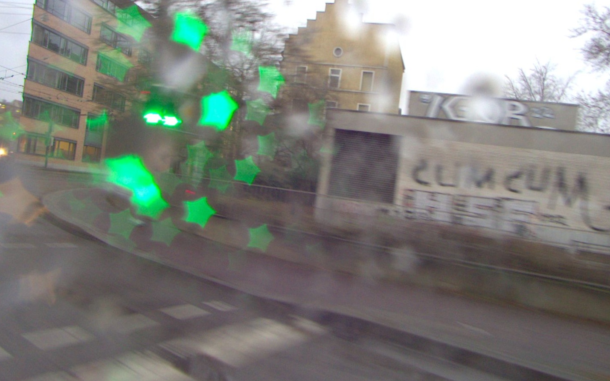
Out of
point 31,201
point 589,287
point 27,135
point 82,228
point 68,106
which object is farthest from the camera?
point 68,106

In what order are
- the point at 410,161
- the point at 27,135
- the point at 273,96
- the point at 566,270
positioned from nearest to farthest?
the point at 566,270
the point at 273,96
the point at 410,161
the point at 27,135

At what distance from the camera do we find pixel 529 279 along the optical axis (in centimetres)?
674

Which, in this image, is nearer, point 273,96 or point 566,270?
point 566,270

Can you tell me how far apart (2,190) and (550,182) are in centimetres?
2102

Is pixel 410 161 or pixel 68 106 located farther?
pixel 68 106

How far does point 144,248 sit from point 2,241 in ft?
7.55

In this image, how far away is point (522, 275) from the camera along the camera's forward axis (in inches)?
266

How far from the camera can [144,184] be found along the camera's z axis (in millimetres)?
10613

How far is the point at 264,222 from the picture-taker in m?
9.49

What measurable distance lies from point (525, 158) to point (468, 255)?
11.9 meters

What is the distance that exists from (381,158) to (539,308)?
54.9 ft

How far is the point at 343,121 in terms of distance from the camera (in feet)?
61.6

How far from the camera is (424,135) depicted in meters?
18.0

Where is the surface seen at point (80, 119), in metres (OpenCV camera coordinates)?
(-25.80, -7.87, 48.94)

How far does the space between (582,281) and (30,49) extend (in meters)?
49.2

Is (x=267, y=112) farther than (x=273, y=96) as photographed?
Yes

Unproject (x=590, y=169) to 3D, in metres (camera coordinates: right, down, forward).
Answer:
(11.38, -0.79, 16.61)

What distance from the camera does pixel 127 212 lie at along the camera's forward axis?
12712 millimetres

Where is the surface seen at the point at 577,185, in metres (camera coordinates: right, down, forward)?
(10.92, -0.21, 16.69)

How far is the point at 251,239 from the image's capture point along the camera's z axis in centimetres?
914

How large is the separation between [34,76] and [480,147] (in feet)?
144

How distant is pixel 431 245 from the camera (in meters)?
7.68
